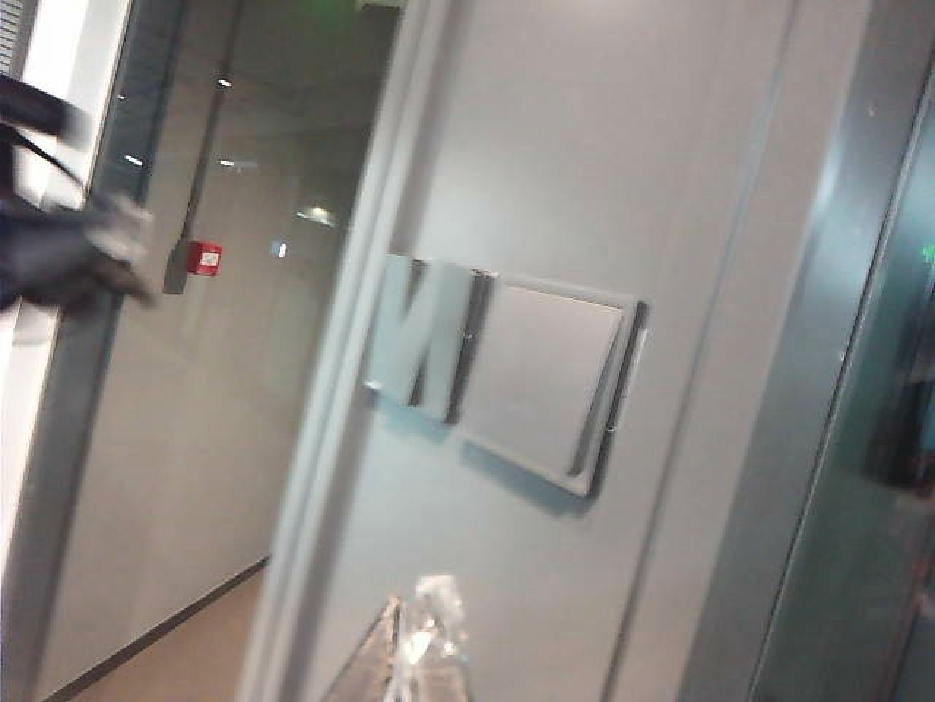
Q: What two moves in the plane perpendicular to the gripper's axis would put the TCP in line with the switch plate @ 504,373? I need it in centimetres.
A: To center the switch plate @ 504,373 on the tool axis, the gripper moves 1.9 cm to the right and 9.5 cm down.
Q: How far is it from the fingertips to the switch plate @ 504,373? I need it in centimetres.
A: The switch plate @ 504,373 is located 22.5 cm from the end effector's fingertips.
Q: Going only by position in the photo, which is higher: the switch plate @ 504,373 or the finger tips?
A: In the photo, the switch plate @ 504,373 appears higher than the finger tips.
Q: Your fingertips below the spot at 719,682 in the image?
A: No.
